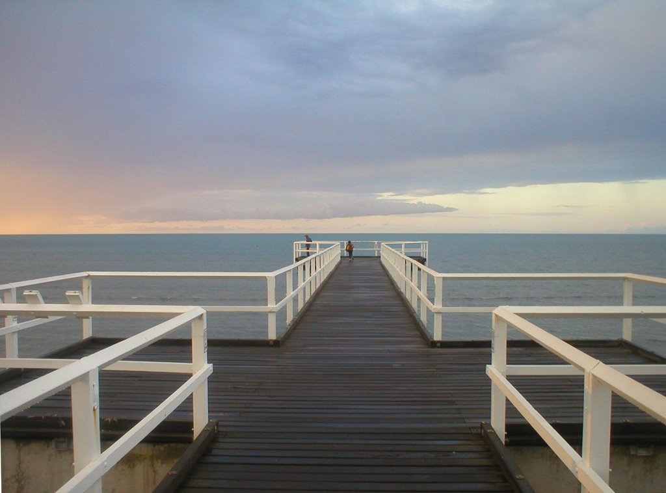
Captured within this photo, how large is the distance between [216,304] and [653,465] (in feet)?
115

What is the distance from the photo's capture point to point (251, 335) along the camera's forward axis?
2453cm

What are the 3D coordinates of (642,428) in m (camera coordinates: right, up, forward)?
(2.45, -1.44, 3.70)

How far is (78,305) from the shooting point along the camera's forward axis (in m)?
3.31

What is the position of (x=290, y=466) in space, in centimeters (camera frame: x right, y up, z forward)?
(-29, -147, 313)

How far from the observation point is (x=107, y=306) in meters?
3.00

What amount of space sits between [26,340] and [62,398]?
24.0 meters

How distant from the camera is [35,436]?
12.4ft

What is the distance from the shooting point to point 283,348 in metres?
6.44

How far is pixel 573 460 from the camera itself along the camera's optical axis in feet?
6.93

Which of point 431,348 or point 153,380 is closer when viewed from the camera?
point 153,380

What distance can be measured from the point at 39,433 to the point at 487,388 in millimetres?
4036

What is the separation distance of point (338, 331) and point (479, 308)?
7.71ft

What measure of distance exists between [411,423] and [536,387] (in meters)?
1.67

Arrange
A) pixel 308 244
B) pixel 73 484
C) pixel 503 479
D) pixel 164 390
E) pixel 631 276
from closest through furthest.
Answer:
1. pixel 73 484
2. pixel 503 479
3. pixel 164 390
4. pixel 631 276
5. pixel 308 244

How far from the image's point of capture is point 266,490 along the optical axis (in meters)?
2.85

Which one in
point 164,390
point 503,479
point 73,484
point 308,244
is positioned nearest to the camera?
point 73,484

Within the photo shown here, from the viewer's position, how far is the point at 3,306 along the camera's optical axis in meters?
3.29

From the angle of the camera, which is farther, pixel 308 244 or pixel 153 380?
pixel 308 244

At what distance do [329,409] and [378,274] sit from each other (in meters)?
13.6

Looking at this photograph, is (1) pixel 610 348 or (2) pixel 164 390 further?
(1) pixel 610 348

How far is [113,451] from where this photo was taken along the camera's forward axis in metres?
2.10

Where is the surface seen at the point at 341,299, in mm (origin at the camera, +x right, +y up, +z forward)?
(210, -1268, 11180)
